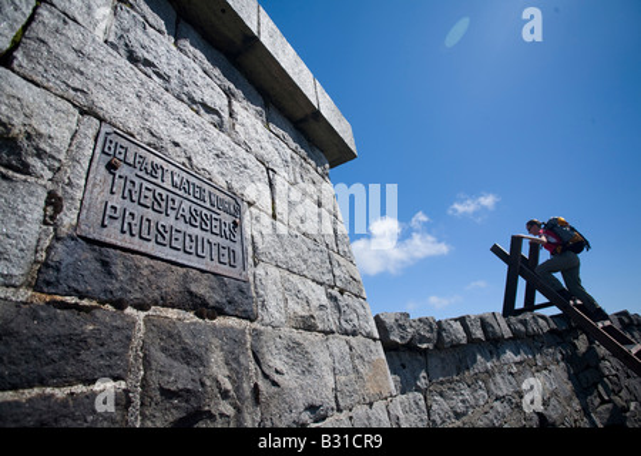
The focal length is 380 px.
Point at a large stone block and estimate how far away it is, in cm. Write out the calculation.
Location: (138, 281)
Opposite edges: (44, 264), (252, 301)
Span in the image = √((252 − 44)² + (301 − 264)²) = 211 px
True span ≈ 73.2 cm
Depth = focal length × true span ÷ span in the image = 380 × 73.2 ÷ 211 = 131.8 cm
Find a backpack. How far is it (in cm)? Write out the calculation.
Location: (567, 235)
Opposite edges: (549, 220), (589, 250)
Span in the image = √((589 − 549)² + (250 − 220)²) = 50 px
True span ≈ 52.4 cm
Depth = focal length × true span ÷ span in the image = 380 × 52.4 ÷ 50 = 398.2 cm
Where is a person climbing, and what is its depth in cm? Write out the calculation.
Location: (563, 267)
Opposite edges: (529, 221), (598, 321)
Span in the image = √((598 − 529)² + (321 − 221)²) = 121 px
True span ≈ 125.7 cm
Depth = focal length × true span ÷ span in the image = 380 × 125.7 ÷ 121 = 394.8 cm
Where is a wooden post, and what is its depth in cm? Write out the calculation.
Location: (512, 275)
Opposite edges: (507, 315), (517, 237)
Span in the image = √((517 − 507)² + (315 − 237)²) = 79 px
True span ≈ 80.9 cm
Depth = focal length × true span ÷ span in the image = 380 × 80.9 ÷ 79 = 389.1 cm
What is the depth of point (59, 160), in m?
1.275
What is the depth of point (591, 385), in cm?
357.9
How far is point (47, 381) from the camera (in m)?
1.133
